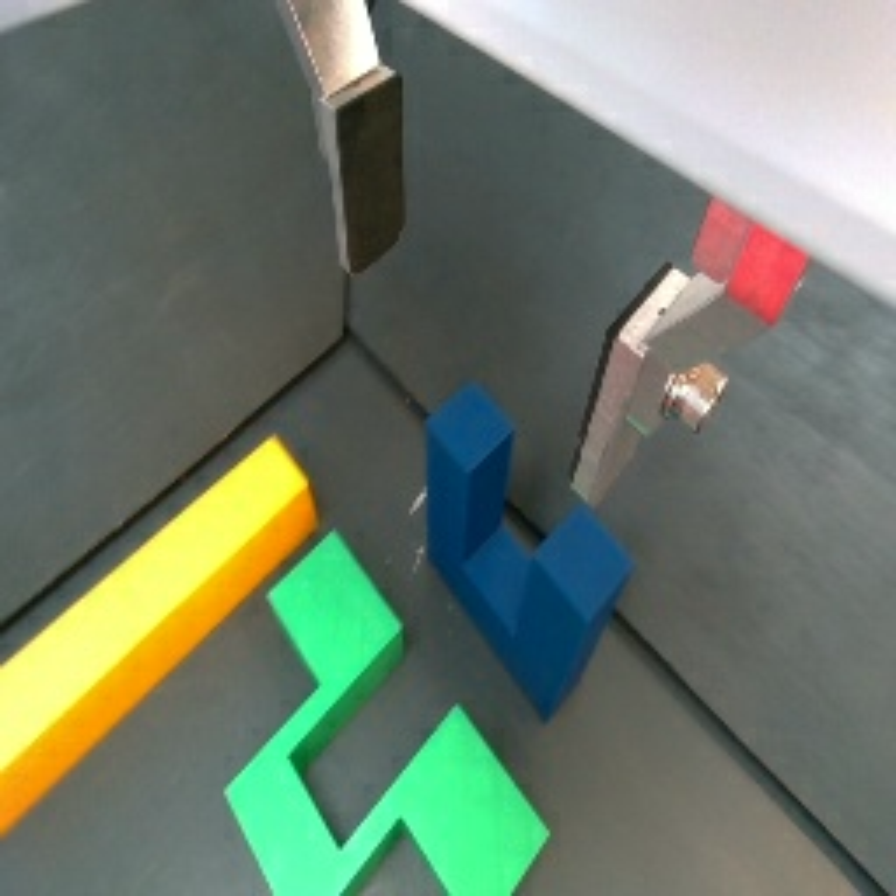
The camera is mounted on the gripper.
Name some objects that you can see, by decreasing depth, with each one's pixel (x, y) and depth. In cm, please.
1. yellow rectangular block: [106, 652]; 27.0 cm
2. green block: [477, 834]; 24.2 cm
3. blue u-shaped block: [544, 614]; 24.1 cm

